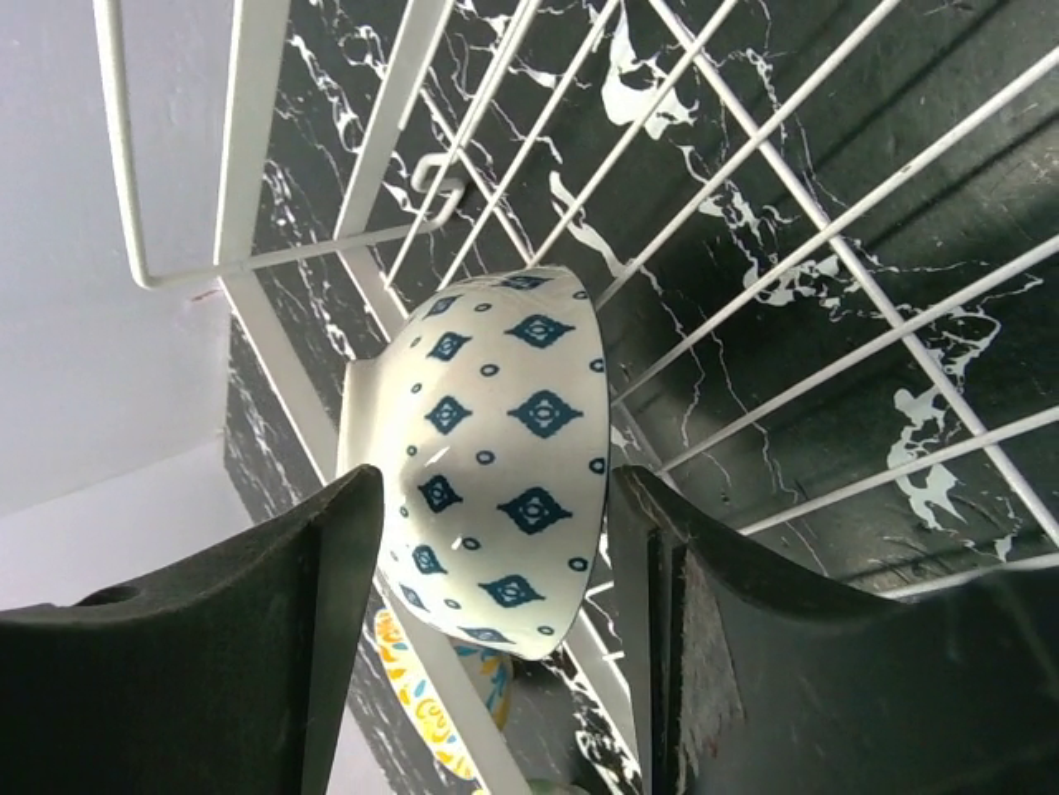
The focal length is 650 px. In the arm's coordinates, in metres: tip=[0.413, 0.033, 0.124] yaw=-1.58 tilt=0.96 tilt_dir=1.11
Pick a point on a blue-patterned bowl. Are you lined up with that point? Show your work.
Blue-patterned bowl: pixel (480, 414)
Where the gripper would land if it went straight down: (495, 476)
Error right in the image ≈ -0.002 m
Error up in the image ≈ 0.016 m
Image right, in the arm's axes = (cos(yaw), sin(yaw)) = (cos(-1.58), sin(-1.58)) = (-0.009, -1.000)
Image up, in the arm's axes = (-sin(yaw), cos(yaw)) = (1.000, -0.009)
Move = error right × image right + error up × image up = -0.002 × (-0.009, -1.000) + 0.016 × (1.000, -0.009) = (0.016, 0.002) m
Goal = tip + move = (0.413, 0.033) + (0.016, 0.002) = (0.429, 0.035) m
Length of the move = √(0.016² + 0.002²) = 0.016 m
Lined up (within 0.02 m)? 0.016 < 0.02, so yes
